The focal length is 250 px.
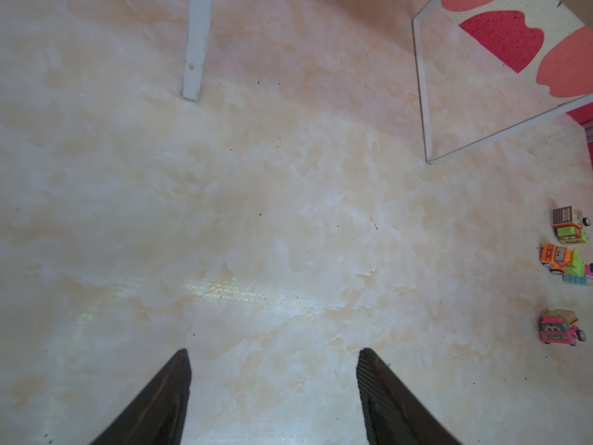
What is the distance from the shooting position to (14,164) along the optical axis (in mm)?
132

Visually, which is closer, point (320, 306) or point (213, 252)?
point (213, 252)

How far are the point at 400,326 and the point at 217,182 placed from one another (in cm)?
21.4

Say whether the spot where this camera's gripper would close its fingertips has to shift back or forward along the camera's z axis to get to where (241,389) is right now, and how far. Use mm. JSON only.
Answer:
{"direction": "forward", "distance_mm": 79}

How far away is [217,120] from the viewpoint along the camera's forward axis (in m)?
0.198

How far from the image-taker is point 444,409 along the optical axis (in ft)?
0.861

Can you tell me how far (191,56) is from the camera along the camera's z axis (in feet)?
0.492

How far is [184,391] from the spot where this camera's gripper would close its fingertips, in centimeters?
3.2

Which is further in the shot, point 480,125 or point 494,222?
point 480,125

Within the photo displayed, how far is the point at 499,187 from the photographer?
391mm

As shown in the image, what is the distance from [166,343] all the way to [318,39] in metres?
0.302

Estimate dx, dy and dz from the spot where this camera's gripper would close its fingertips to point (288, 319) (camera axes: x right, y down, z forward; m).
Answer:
(0.002, 0.023, 0.105)

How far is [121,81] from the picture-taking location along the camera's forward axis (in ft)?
0.548

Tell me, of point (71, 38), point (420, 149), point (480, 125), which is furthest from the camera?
point (480, 125)

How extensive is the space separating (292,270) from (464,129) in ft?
1.103

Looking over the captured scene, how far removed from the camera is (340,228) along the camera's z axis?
0.785ft

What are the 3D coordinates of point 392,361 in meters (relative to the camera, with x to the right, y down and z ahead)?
(0.087, 0.120, 0.242)

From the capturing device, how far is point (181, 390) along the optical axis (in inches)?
3.23

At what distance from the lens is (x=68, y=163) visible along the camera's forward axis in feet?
0.475

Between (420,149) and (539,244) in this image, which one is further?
(539,244)

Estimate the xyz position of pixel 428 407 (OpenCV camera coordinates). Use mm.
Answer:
(124, 165, 253)

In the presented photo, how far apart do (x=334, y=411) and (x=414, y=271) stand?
150 mm

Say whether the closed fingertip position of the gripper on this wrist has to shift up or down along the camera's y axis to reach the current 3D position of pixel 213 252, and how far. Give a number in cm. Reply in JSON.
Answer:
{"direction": "up", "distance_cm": 2.8}

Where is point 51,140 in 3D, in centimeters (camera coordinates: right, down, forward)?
(-15.4, -4.8, 14.2)

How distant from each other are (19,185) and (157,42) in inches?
5.30

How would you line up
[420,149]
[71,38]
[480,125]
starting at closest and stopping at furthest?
1. [71,38]
2. [420,149]
3. [480,125]

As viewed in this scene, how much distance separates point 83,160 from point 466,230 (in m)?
0.399
